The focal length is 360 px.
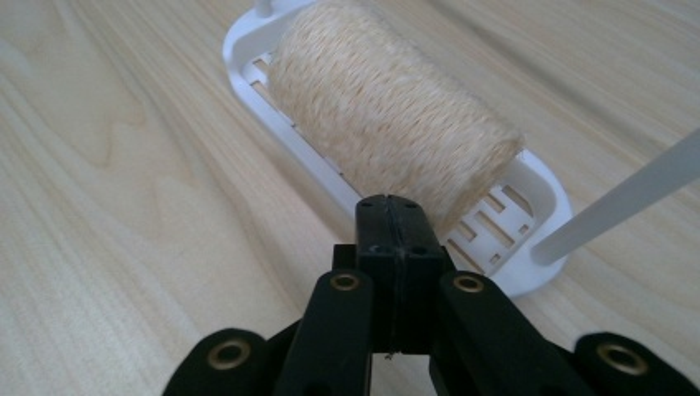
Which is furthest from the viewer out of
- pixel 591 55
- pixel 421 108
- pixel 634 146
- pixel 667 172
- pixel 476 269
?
pixel 591 55

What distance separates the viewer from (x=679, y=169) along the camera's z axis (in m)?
0.069

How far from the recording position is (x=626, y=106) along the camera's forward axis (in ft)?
0.556

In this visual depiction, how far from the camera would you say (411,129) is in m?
0.107

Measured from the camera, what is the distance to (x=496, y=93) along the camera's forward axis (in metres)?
0.170

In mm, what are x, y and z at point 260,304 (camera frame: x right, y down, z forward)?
(-31, 36, 122)

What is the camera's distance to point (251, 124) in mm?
157

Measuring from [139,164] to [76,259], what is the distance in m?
0.042

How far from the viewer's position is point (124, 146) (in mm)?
149

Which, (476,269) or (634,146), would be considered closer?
(476,269)

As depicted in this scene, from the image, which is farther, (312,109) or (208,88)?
(208,88)

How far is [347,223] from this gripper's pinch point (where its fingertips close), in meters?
0.027

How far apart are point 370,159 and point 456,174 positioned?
0.076ft

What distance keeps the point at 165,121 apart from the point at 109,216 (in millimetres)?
47

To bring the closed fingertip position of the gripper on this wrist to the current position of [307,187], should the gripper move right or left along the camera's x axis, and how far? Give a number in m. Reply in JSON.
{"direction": "left", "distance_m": 0.025}

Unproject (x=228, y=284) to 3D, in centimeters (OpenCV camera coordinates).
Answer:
(-4.2, 3.0, 12.5)

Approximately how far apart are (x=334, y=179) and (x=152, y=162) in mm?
75

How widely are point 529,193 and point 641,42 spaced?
0.423 feet

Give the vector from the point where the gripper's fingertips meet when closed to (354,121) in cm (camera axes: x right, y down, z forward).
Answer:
(-0.7, -3.2, 0.6)

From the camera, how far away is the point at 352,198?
5.47 inches

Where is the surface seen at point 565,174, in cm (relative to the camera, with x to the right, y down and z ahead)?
(9.1, -1.0, 15.1)

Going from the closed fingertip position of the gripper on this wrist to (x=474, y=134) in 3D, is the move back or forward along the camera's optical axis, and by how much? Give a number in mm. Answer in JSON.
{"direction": "back", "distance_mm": 23}

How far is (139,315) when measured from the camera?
119 mm

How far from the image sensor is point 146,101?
0.161 meters

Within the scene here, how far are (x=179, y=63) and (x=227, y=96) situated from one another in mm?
33

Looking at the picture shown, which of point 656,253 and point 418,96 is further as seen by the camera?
point 656,253

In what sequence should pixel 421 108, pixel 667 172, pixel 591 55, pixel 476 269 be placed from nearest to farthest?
pixel 667 172, pixel 421 108, pixel 476 269, pixel 591 55
